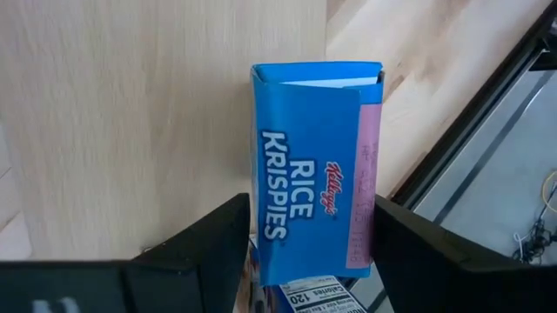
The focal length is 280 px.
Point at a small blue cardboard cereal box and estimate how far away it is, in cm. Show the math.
Position in the image: (315, 166)
Edge pixels: (316, 62), (321, 275)
Apparent size = √((321 − 316)² + (275 − 62)²) = 213 px
Actual size ≈ 6.7 cm
Depth = focal length × actual size / apparent size = 280 × 6.7 / 213 = 8.8 cm
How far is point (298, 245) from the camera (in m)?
0.089
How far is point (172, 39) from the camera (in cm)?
16.1
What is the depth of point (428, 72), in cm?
30.8
